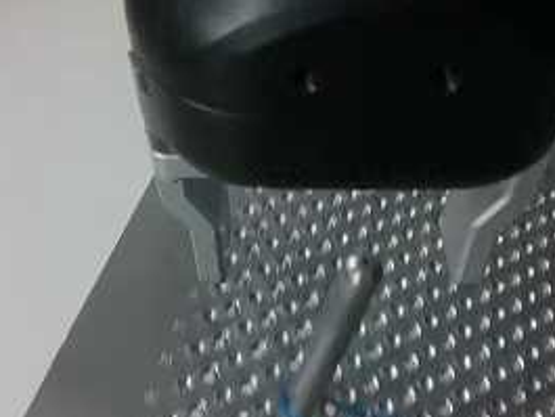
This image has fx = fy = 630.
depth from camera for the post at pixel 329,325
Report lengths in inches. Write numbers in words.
eight inches
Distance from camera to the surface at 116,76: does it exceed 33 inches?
no
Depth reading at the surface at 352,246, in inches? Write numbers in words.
fifteen inches
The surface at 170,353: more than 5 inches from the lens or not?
yes
